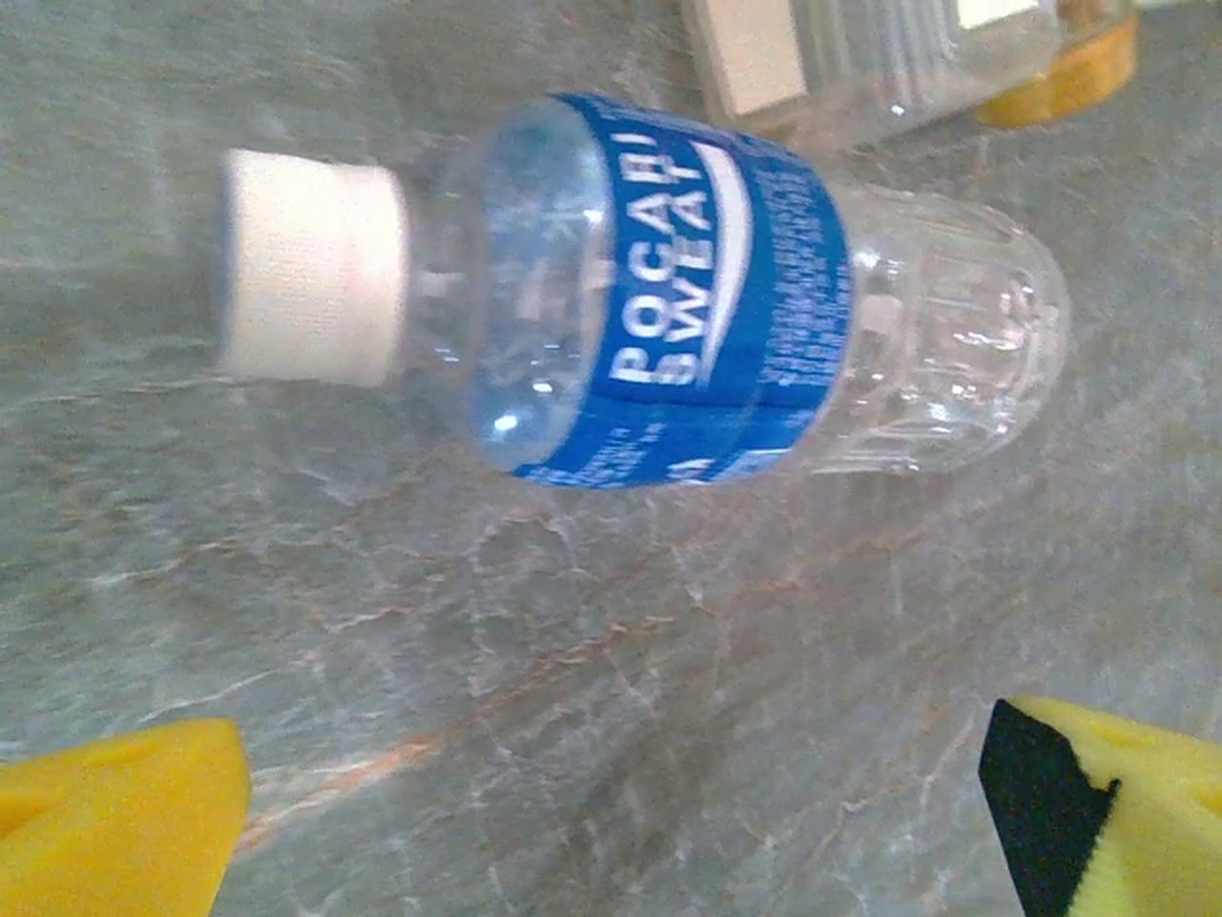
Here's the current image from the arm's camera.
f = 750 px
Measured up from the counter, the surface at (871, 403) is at 6 centimetres.
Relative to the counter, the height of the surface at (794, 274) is 6 centimetres.
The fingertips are 7 centimetres off the counter.
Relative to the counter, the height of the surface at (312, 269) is 5 centimetres.
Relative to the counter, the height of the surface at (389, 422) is 0 centimetres.
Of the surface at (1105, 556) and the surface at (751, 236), the surface at (751, 236) is higher.
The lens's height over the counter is 14 centimetres.
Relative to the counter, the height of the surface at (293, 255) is 5 centimetres.
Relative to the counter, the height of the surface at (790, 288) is 6 centimetres.
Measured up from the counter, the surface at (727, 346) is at 6 centimetres.
